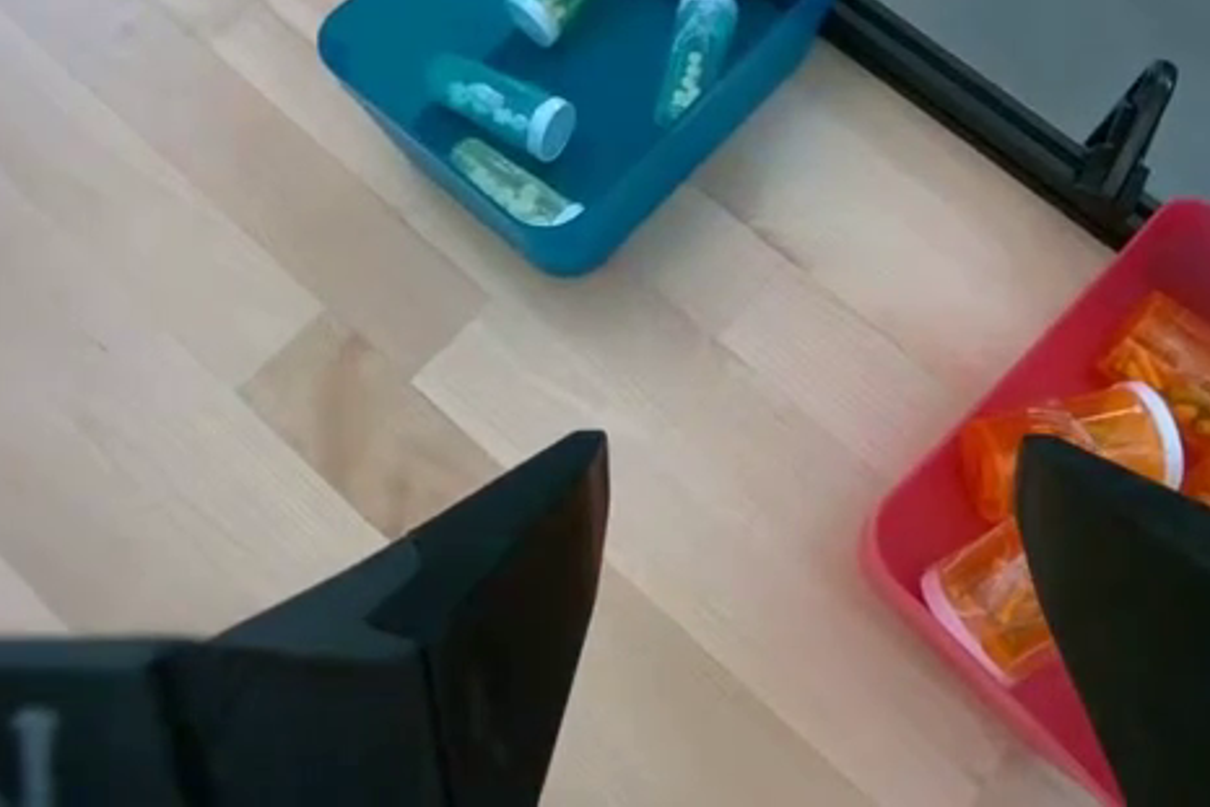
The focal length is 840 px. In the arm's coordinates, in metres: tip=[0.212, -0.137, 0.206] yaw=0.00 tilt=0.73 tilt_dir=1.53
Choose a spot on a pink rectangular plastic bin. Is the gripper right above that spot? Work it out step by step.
Pink rectangular plastic bin: at (923, 554)
Spot straight below the gripper: (735, 600)
Offset right in the image ≈ 0.070 m
Offset up in the image ≈ 0.017 m
Image right, in the arm's axes = (cos(yaw), sin(yaw)) = (cos(0.00), sin(0.00)) = (1.000, 0.000)
Image up, in the arm's axes = (-sin(yaw), cos(yaw)) = (0.000, 1.000)
Move = offset right × image right + offset up × image up = 0.070 × (1.000, 0.000) + 0.017 × (0.000, 1.000) = (0.070, 0.017) m
New position = tip + move = (0.212, -0.137) + (0.070, 0.017) = (0.282, -0.120) m
Length of the move = √(0.070² + 0.017²) = 0.072 m
Lined up (within 0.02 m)? 0.072 ≥ 0.02, so no
